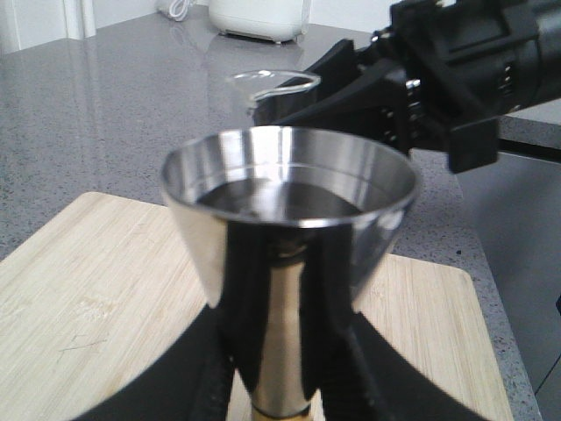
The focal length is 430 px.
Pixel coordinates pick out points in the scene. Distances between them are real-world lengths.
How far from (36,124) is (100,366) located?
0.333m

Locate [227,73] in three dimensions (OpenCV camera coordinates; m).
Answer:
(-0.087, -0.194, 0.703)

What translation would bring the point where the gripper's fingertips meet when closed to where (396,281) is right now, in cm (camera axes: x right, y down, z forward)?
(7.4, 2.3, 15.9)

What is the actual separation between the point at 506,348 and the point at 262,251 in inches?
10.21

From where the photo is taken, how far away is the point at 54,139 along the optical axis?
0.424 metres

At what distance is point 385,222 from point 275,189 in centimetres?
3.9

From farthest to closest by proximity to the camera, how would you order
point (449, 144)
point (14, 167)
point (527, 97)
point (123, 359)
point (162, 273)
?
point (14, 167), point (162, 273), point (527, 97), point (123, 359), point (449, 144)

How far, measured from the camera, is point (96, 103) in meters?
0.518

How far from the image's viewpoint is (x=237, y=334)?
7.8 cm

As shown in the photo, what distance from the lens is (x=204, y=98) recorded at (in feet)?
1.910

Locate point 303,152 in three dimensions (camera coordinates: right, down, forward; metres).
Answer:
(0.005, -0.009, 0.097)

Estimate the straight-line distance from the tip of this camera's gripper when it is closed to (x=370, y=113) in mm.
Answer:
123

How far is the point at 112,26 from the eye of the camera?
87.3 cm

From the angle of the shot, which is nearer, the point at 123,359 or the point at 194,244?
the point at 194,244

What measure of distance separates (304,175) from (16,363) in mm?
175

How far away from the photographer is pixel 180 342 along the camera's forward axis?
85mm

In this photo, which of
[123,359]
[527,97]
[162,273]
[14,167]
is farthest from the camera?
[14,167]

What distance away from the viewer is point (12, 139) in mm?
411

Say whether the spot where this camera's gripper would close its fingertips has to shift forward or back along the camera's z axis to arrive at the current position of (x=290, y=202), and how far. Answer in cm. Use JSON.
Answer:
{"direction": "back", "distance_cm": 2.0}

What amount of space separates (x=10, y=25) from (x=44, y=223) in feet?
1.586

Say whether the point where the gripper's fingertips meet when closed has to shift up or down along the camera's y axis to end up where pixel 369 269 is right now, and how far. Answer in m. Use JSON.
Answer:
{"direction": "up", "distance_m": 0.021}

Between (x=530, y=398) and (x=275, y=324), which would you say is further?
(x=530, y=398)

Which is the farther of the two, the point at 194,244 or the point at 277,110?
the point at 277,110

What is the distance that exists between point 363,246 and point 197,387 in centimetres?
3.5

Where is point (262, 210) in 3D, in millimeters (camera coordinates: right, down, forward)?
(-4, 4, 96)

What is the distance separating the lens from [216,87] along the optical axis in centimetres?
63.3

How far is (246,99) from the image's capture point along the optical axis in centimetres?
22.4
